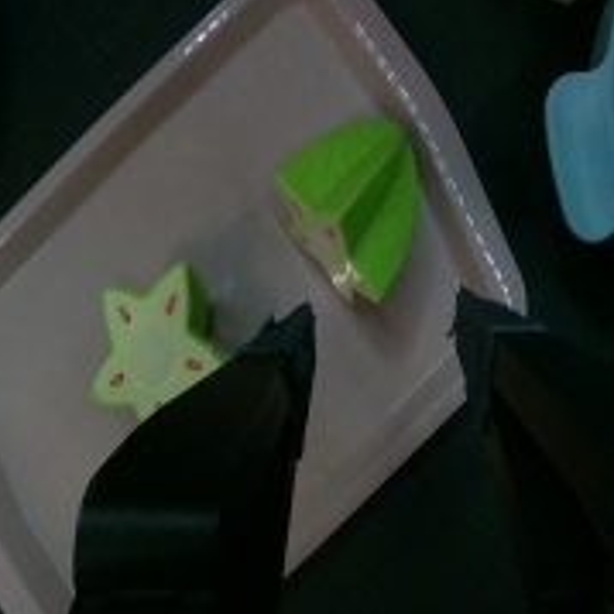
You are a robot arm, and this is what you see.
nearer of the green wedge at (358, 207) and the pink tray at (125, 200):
The green wedge
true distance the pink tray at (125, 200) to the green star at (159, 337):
5.7 cm
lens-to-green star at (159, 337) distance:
18.5 cm
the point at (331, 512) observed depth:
20.1 cm
